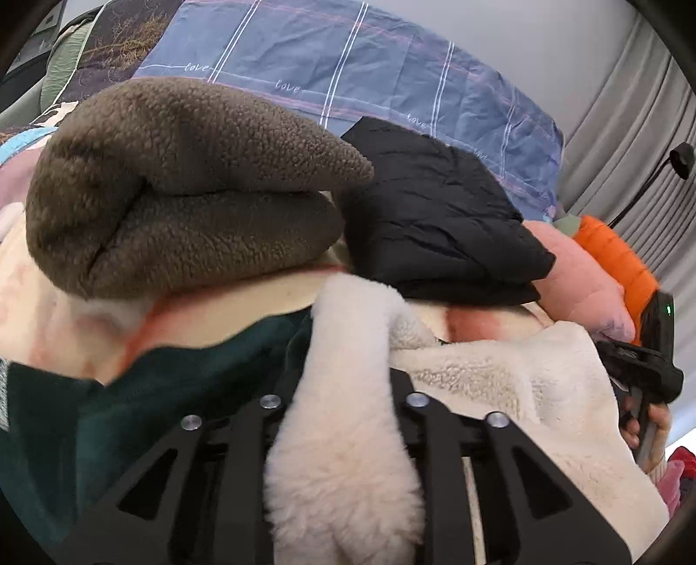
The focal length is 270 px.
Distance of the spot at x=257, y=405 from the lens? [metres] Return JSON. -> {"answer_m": 0.076}
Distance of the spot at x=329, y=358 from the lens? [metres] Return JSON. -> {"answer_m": 0.094}
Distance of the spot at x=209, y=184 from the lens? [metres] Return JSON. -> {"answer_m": 0.127}
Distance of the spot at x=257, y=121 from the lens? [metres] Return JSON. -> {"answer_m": 0.120}
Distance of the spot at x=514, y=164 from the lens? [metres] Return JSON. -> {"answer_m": 0.756}
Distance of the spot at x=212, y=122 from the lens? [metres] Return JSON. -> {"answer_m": 0.100}
